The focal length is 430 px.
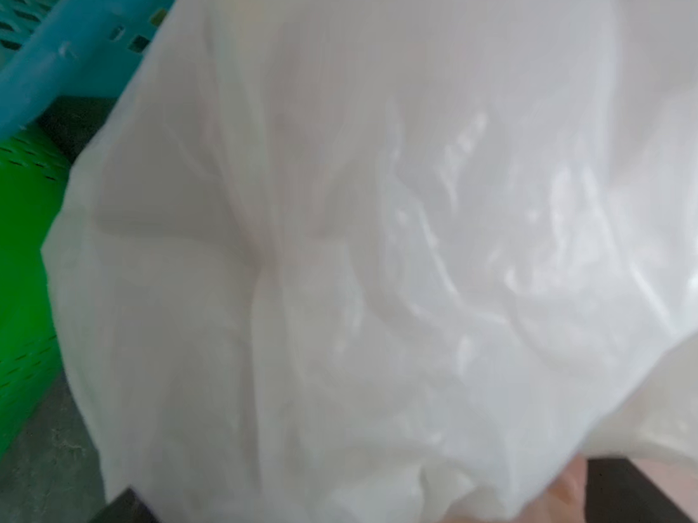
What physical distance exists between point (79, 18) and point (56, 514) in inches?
9.66

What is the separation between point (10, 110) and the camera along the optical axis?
11.6cm

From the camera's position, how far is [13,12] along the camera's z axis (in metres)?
0.165

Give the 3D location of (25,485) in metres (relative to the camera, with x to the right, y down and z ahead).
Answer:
(-0.171, 0.111, 0.258)

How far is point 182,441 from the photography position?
0.277 feet

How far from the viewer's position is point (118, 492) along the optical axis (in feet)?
0.279

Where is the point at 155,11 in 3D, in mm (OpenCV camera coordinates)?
(-52, -64, 118)

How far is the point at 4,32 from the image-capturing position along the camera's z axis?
15.5cm

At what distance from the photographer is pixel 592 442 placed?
0.287 ft

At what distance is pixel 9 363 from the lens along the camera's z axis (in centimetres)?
17.2

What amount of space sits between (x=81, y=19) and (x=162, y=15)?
2.1 centimetres

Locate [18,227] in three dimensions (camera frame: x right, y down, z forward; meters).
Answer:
(-0.105, -0.011, 0.149)

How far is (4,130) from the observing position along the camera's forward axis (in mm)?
119

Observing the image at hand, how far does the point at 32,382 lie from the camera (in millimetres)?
209
